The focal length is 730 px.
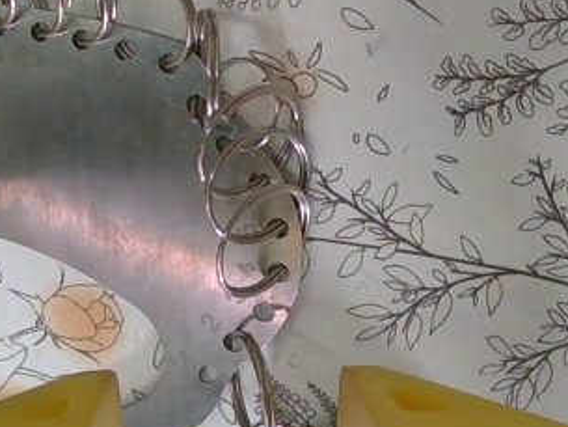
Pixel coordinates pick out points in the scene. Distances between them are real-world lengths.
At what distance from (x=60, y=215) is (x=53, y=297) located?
0.063 feet

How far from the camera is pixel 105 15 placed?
141 millimetres

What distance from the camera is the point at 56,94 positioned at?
0.148 meters

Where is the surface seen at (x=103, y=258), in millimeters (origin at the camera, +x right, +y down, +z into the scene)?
(-39, 9, 155)

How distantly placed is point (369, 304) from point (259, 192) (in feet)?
0.100

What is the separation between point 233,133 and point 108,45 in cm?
3.1

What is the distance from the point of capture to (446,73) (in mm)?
132

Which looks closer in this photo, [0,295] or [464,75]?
[464,75]

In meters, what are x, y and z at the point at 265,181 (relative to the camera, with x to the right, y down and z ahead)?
(-0.004, -0.006, 0.144)

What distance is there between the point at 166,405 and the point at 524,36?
0.104m

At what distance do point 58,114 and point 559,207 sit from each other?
0.099 m

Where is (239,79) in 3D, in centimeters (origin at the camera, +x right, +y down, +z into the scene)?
(-0.9, -2.6, 14.0)

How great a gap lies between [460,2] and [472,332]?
6.2 centimetres

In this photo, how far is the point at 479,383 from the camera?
146 mm

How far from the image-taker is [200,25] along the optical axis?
13.8 cm

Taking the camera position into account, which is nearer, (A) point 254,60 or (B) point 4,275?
(A) point 254,60

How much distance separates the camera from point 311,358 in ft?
0.498

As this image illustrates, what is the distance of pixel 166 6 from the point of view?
139 mm

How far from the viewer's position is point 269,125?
141mm

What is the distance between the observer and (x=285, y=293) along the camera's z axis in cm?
14.9

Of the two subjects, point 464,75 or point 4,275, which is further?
point 4,275
